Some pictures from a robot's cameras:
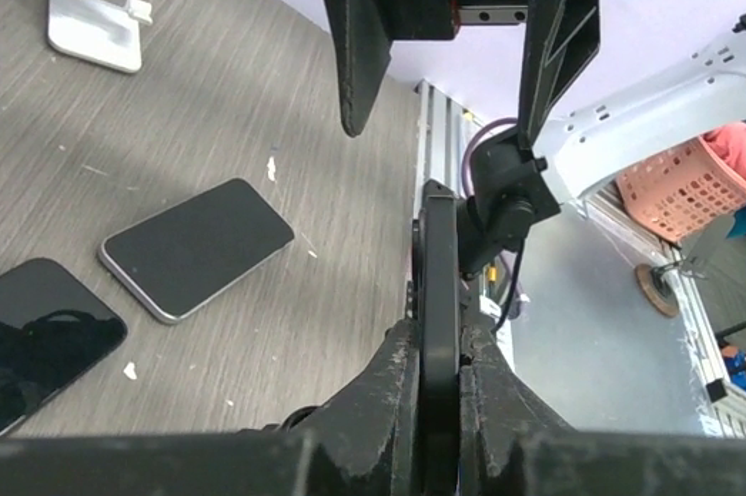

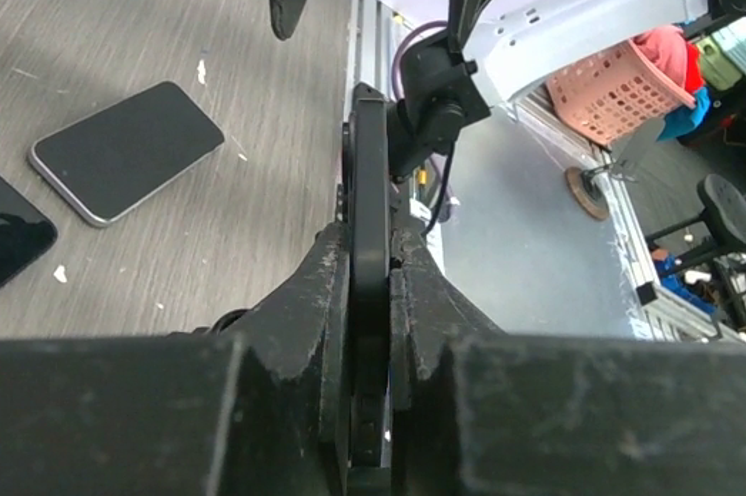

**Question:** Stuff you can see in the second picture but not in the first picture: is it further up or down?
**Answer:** down

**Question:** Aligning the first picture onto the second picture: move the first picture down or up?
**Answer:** up

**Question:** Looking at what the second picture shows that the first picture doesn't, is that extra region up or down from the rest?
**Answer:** down

